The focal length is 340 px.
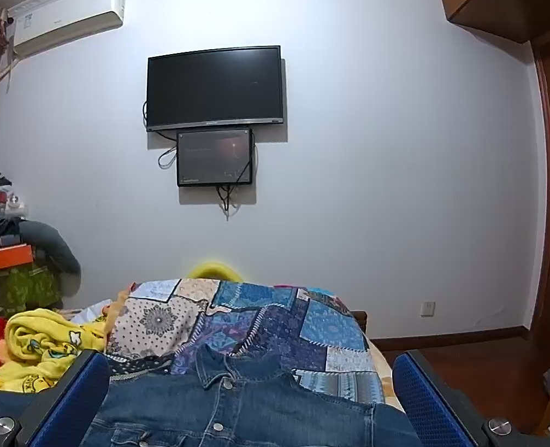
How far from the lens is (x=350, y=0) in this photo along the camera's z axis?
1644 millimetres

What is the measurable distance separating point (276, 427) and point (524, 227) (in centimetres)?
214.2

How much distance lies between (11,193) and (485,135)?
2.863 meters

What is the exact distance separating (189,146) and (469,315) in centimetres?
195.6

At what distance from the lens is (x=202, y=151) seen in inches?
65.51

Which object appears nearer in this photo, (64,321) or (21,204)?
(64,321)

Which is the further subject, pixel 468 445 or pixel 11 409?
pixel 11 409

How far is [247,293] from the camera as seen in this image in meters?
1.049

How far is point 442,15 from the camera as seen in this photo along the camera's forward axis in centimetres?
165.1

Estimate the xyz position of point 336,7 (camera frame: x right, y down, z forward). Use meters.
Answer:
(0.375, -1.260, 1.650)

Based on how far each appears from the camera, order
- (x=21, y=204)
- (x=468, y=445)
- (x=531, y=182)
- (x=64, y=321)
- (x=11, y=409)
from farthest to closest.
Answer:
(x=531, y=182) > (x=21, y=204) > (x=64, y=321) > (x=11, y=409) > (x=468, y=445)

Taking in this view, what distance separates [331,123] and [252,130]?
41.8 centimetres

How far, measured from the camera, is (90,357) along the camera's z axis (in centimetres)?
9.2

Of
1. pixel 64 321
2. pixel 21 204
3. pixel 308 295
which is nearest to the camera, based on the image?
pixel 64 321

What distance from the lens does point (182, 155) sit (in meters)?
1.667

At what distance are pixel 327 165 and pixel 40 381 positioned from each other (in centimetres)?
157.5

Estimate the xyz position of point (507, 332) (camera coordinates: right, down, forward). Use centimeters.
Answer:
(164.3, 69.3, 184.4)

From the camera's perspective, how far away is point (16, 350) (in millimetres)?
591

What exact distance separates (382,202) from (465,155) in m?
0.626

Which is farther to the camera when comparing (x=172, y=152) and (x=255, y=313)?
(x=172, y=152)

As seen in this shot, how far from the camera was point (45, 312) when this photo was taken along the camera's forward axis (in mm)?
739

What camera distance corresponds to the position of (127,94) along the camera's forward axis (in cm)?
169.8

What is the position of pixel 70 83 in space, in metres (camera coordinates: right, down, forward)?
(-1.237, -0.915, 1.685)
